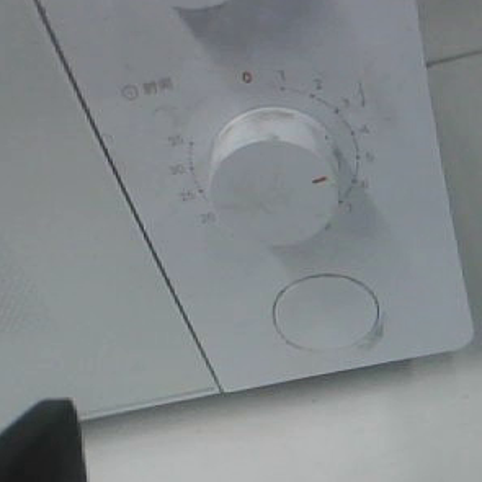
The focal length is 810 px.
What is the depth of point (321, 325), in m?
0.272
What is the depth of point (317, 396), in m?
0.303
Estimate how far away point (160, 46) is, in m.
0.215
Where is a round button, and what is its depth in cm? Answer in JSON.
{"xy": [327, 311], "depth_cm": 26.8}
